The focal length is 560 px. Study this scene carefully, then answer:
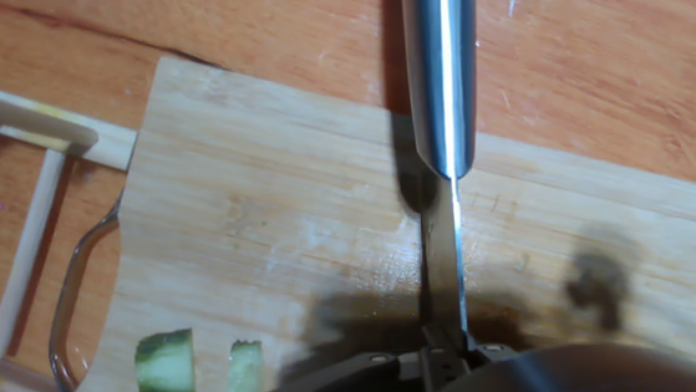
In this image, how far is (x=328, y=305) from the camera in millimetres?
252

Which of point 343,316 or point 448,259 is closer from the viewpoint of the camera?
point 448,259

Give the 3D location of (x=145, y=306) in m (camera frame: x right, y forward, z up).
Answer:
(-0.093, 0.257, -0.051)

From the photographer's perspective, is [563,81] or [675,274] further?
[563,81]

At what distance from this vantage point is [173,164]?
261mm

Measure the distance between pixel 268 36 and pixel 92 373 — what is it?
179mm

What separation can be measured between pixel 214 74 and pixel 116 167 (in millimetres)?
64

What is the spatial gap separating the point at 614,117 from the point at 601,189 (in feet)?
0.136

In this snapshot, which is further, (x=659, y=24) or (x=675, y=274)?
(x=659, y=24)

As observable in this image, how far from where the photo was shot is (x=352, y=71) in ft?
0.909

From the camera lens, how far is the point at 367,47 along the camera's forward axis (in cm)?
27.8

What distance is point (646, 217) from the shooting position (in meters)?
0.247

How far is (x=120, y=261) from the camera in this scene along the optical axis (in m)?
0.260

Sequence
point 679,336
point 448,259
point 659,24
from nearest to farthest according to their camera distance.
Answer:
point 448,259, point 679,336, point 659,24

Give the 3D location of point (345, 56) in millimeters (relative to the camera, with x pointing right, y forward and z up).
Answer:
(-1, 278, 68)

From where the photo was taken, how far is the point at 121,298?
258 mm

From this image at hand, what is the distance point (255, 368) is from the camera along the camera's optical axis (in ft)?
0.827

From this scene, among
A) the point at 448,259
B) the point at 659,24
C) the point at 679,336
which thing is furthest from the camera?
the point at 659,24

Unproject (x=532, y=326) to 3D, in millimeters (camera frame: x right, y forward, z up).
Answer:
(81, 247, -57)

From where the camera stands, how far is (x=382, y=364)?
0.435 ft

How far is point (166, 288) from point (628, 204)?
21.0cm

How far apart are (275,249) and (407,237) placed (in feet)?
0.197

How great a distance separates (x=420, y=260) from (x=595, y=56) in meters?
0.130
